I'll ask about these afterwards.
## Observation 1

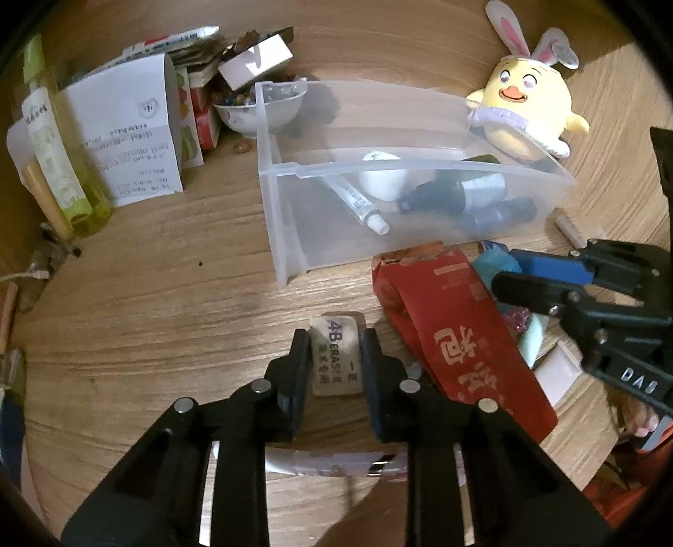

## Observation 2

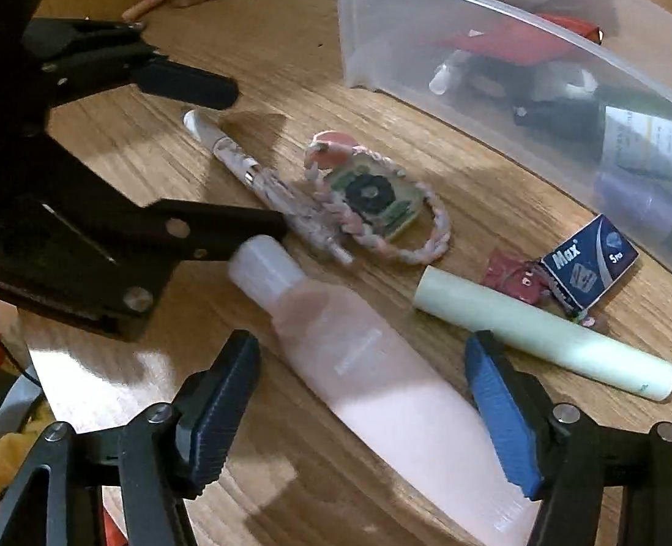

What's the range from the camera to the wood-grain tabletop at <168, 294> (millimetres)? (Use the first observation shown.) ~142 mm
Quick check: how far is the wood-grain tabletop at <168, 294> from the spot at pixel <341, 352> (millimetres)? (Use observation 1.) ~115 mm
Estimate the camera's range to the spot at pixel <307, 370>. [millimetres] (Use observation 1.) ~101 mm
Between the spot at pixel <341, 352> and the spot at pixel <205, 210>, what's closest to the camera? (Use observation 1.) The spot at pixel <341, 352>
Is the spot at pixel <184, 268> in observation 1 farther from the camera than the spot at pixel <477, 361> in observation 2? Yes
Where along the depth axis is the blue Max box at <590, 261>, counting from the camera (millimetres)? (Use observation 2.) ~126 mm
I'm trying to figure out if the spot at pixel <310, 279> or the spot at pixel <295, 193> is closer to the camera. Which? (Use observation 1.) The spot at pixel <295, 193>
